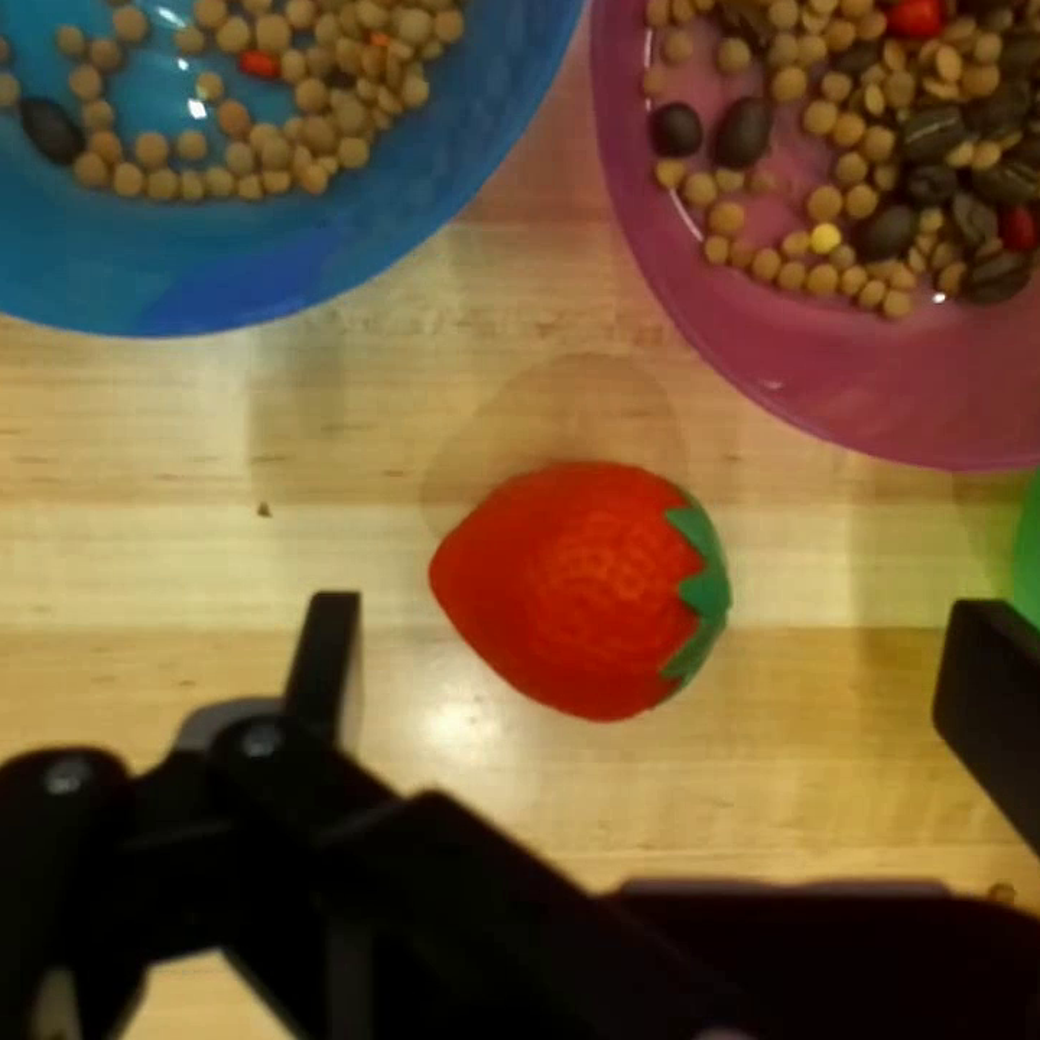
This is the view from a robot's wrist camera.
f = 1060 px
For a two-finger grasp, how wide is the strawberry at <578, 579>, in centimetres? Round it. Roughly 5 cm.
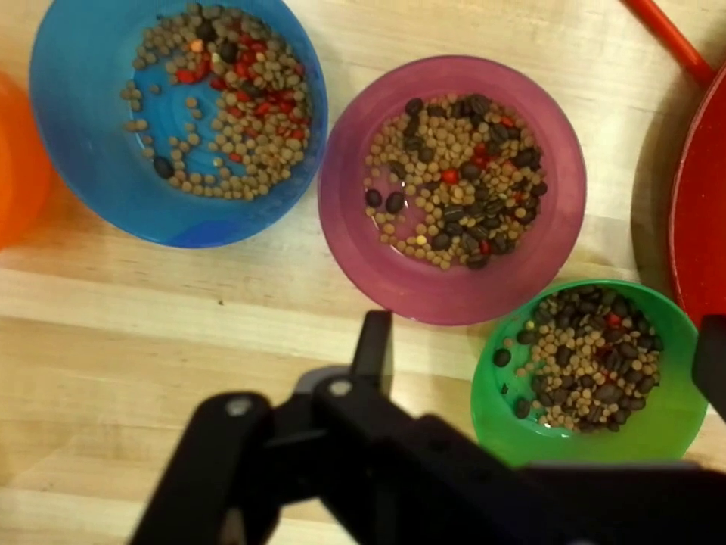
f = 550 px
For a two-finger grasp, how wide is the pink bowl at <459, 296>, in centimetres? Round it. Roughly 12 cm.
